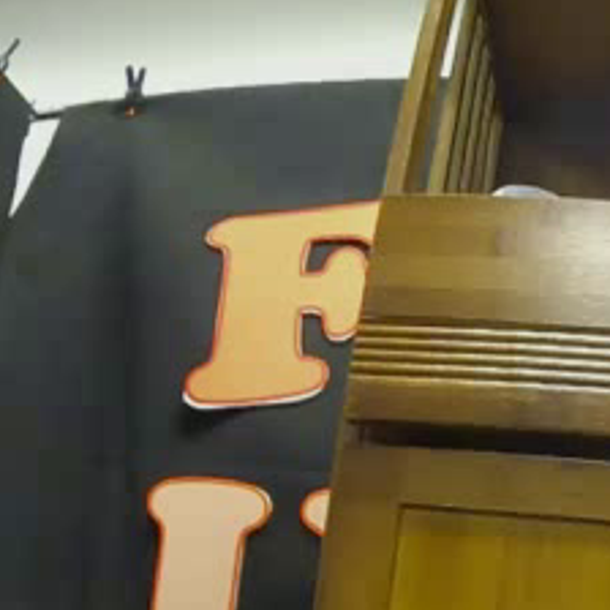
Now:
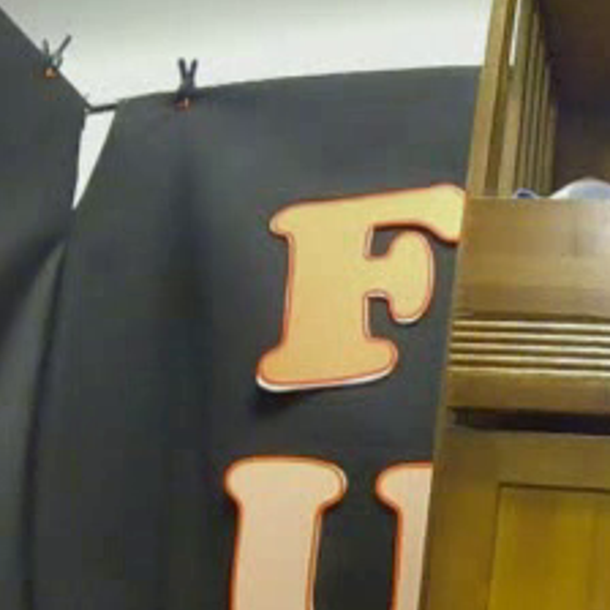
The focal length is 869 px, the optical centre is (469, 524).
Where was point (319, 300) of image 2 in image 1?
[253, 316]
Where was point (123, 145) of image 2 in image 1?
[65, 154]
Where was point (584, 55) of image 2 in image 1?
[530, 59]
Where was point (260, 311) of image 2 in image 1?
[191, 326]
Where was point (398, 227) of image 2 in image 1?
[337, 241]
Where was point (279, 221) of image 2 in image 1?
[216, 234]
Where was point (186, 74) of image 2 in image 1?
[133, 82]
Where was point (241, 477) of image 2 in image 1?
[164, 498]
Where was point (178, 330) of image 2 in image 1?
[109, 345]
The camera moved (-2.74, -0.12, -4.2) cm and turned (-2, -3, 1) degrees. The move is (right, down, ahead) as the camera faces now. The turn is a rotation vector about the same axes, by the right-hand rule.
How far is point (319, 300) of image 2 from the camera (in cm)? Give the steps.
In image 1: (253, 316)
Lens distortion: too large to triangulate
Estimated depth ≈ 106.2 cm
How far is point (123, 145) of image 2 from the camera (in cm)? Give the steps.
In image 1: (65, 154)
Lens distortion: too large to triangulate
Estimated depth ≈ 119.4 cm
